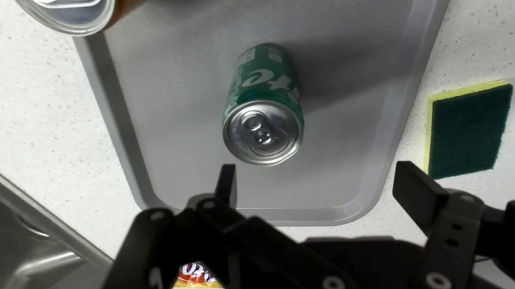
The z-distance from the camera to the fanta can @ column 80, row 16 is 15.2 cm.
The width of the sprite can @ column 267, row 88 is 4.9 cm.
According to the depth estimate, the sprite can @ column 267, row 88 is 19.1 cm from the camera.
